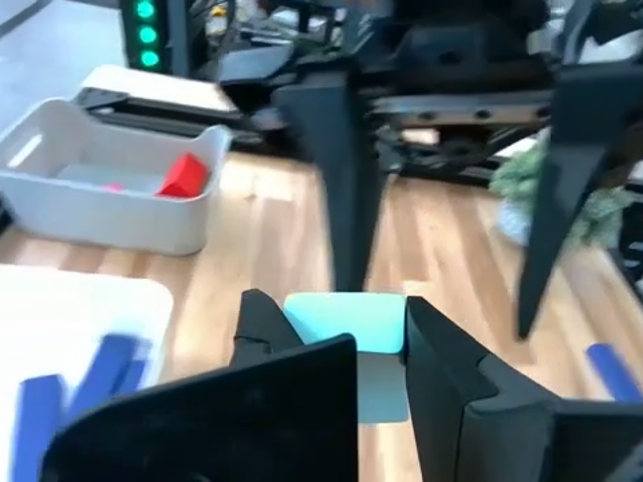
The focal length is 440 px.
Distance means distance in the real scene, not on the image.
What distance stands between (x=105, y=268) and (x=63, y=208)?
0.07 meters

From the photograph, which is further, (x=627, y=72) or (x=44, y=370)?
(x=44, y=370)

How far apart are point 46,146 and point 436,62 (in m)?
0.46

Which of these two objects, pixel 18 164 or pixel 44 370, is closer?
pixel 44 370

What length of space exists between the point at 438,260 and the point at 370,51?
0.38 meters

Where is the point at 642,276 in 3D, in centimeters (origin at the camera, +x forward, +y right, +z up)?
(75.4, 59.9, -6.6)

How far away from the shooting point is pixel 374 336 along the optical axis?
103 millimetres

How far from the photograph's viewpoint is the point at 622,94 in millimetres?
147

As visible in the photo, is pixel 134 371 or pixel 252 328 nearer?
pixel 252 328

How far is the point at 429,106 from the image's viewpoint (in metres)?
0.18

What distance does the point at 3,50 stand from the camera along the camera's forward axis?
7.925 feet

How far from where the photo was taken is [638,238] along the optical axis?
0.71 m

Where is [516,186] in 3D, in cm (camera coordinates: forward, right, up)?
(50.2, 23.4, 6.5)

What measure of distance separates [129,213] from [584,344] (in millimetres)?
492

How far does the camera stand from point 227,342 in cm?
40.0

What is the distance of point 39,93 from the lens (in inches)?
85.93

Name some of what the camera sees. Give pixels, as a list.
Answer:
- teal block (347,330)

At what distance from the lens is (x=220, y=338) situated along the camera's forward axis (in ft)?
1.32
